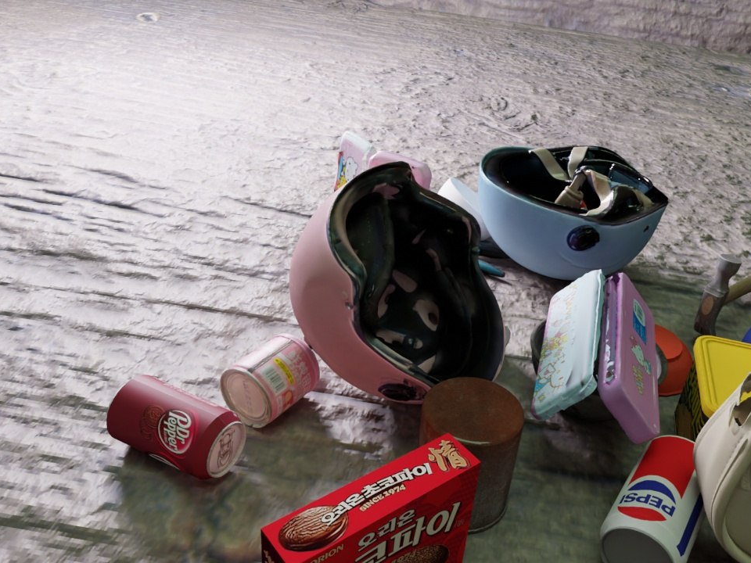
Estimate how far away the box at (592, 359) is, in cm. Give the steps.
Endpoints: (628, 277), (628, 437)
True size ~ 15.9 cm
Apparent size = 437 - 277 = 160 px
Focal length ~ 720 px
Distance = focal length * true size / apparent size = 720 * 15.9 / 160 = 71.5 cm
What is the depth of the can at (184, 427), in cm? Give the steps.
Endpoints: (112, 400), (240, 455)
True size ~ 12.5 cm
Apparent size = sqrt((240 - 112)**2 + (455 - 400)**2) = 139 px
Distance = focal length * true size / apparent size = 720 * 12.5 / 139 = 64.7 cm
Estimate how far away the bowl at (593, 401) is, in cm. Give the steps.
Endpoints: (530, 347), (666, 376)
True size ~ 15.0 cm
Apparent size = sqrt((666 - 530)**2 + (376 - 347)**2) = 139 px
Distance = focal length * true size / apparent size = 720 * 15.0 / 139 = 77.7 cm
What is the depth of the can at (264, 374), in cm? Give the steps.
Endpoints: (229, 408), (313, 352)
True size ~ 10.0 cm
Apparent size = sqrt((313 - 229)**2 + (408 - 352)**2) = 101 px
Distance = focal length * true size / apparent size = 720 * 10.0 / 101 = 71.3 cm
